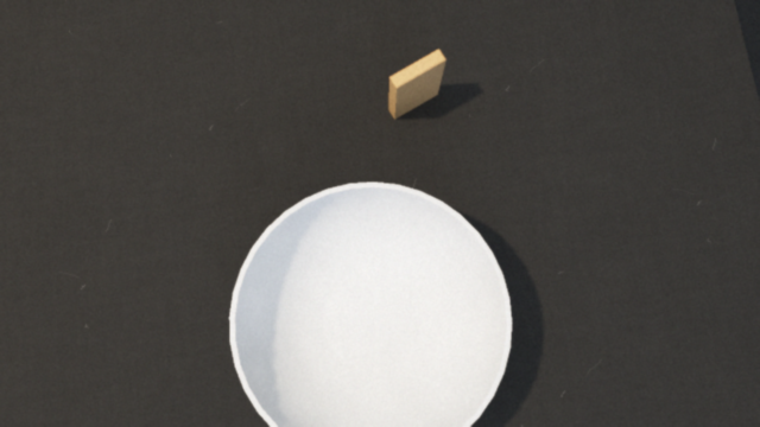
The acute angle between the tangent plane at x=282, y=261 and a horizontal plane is 58°.
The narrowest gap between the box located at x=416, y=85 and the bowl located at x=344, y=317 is 7 centimetres.
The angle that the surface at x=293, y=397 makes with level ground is 58°.
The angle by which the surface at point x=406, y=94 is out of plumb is 0°.
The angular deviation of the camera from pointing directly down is 9°.
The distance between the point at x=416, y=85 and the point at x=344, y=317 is 18 centimetres.
